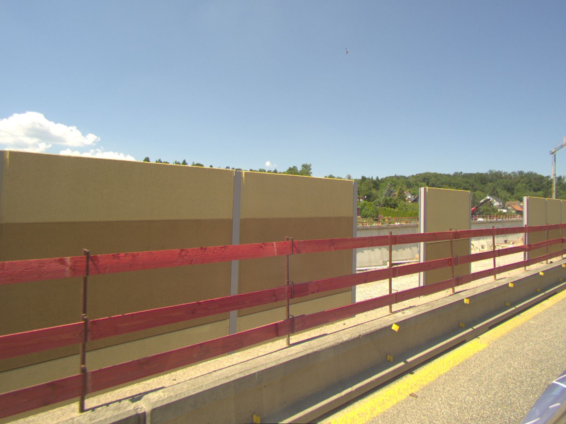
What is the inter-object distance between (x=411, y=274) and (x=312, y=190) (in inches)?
1071

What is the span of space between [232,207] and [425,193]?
1011cm

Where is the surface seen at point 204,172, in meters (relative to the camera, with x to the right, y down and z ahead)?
(-1.93, -0.95, 8.69)

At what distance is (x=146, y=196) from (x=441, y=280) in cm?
1398

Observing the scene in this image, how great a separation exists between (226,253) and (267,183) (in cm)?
224

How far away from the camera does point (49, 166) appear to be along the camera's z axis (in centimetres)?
659

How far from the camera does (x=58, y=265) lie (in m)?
6.63

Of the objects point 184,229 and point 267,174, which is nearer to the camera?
point 184,229

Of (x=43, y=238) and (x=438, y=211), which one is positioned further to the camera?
(x=438, y=211)

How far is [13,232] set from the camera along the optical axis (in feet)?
20.5

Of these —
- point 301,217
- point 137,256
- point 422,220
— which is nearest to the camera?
point 137,256

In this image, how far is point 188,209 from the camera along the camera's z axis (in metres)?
8.39

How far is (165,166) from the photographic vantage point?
8.00m

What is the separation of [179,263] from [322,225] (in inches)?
192

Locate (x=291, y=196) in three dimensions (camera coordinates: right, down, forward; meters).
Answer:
(0.27, -0.45, 10.51)

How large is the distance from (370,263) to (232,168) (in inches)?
1616

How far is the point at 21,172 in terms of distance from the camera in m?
6.31

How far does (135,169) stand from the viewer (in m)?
7.61

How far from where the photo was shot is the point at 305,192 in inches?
429

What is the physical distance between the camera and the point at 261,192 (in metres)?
9.81

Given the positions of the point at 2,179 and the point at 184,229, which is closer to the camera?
the point at 2,179

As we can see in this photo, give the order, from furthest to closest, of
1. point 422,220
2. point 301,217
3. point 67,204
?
1. point 422,220
2. point 301,217
3. point 67,204

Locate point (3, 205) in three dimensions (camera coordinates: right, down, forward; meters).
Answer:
(-4.92, -0.11, 6.16)
